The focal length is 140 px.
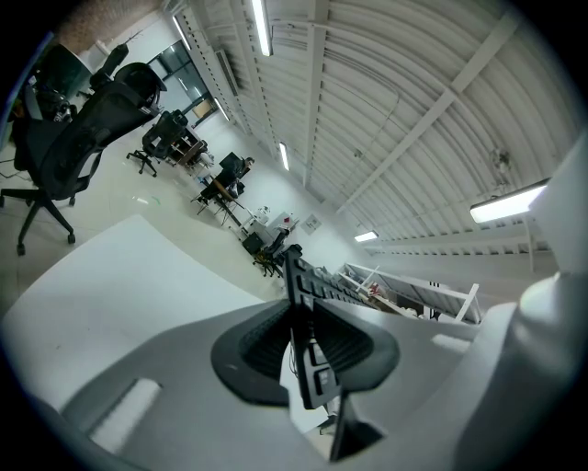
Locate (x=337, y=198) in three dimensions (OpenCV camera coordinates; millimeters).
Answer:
(1202, -1020, 3971)

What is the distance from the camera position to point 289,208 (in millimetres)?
4631

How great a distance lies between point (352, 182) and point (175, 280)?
325.8cm

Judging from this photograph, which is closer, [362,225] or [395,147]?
[395,147]

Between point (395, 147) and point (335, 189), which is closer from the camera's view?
point (395, 147)

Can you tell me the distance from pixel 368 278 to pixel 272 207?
11.678 ft

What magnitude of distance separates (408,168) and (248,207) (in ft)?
14.635

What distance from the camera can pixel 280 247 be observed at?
3218 millimetres

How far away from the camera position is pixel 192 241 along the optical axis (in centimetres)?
175.7

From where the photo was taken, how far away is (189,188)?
9.919 feet

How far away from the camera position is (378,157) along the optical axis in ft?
6.043

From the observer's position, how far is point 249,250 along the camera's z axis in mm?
3455

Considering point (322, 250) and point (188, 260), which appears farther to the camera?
point (322, 250)

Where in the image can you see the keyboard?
(297,285)

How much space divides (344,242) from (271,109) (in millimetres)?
4425

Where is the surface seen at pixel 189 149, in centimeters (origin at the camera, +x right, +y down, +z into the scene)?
(-286.1, -222.1, 284.4)

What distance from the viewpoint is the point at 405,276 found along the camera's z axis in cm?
267.0

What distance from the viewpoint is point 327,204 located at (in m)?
4.661
